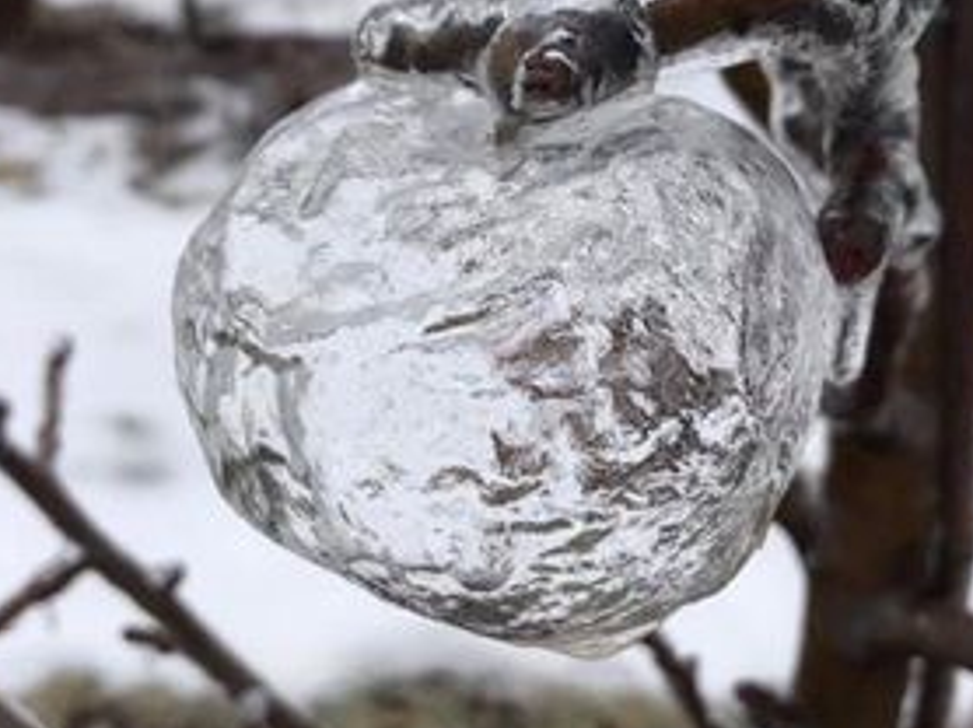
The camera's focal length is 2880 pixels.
[request] Could you tell me whether the ice shell would fit into a gap 30 mm wide?
[reply] No
[request] Report the depth value at the ice shell. Roughly is fine.
[reply] Approx. 294 mm
